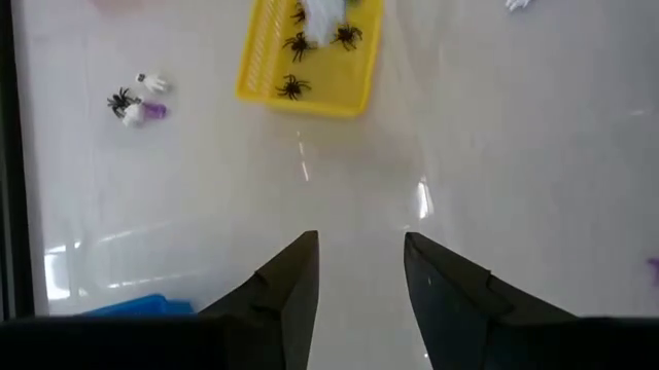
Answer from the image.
[request] which one closer to camera, the spot at (x=588, y=236) or the spot at (x=472, y=297)?
[reply] the spot at (x=472, y=297)
[request] How far into the scene is the spot at (x=312, y=194), counting from the camera?
[reply] approximately 316 mm
[request] i need the depth for the spot at (x=609, y=23)
[reply] approximately 309 mm
[request] Give me the depth of the spot at (x=452, y=16).
[reply] approximately 326 mm
[request] Say how far the spot at (x=452, y=16) is from the spot at (x=493, y=255).
[reply] approximately 232 mm
[request] Where along the depth axis is the spot at (x=493, y=255), counting from the camera?
[reply] approximately 291 mm
[request] For this image, determine the depth of the spot at (x=254, y=250).
[reply] approximately 315 mm
